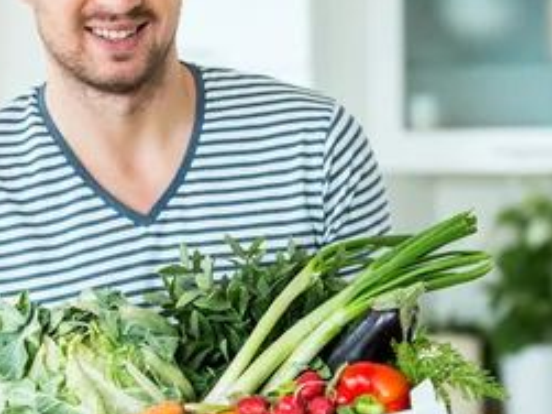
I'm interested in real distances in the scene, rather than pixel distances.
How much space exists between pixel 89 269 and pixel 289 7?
101 inches

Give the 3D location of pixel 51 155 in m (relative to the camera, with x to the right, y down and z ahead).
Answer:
(-0.22, -0.05, 1.82)

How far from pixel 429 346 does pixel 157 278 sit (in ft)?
0.93

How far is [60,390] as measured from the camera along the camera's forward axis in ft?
5.21

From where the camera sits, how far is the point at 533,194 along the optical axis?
15.2 ft

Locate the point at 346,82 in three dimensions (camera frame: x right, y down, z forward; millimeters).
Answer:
(168, -298, 4428)

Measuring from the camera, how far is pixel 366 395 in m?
1.58

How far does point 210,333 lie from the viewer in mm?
1706

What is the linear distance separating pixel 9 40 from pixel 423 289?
3.18 m

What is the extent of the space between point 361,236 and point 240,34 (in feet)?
8.20

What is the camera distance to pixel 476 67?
14.5ft

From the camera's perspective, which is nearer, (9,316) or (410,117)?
(9,316)

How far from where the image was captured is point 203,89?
74.0 inches

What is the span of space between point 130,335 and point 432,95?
114 inches

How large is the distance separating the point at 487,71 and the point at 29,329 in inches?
115

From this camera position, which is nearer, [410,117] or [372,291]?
[372,291]

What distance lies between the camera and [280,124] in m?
1.85

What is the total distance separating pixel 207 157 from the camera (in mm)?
1816

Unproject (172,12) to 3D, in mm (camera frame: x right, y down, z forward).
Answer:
(-98, -184, 1744)

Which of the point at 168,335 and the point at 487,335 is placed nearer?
the point at 168,335

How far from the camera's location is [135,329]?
1.62 m
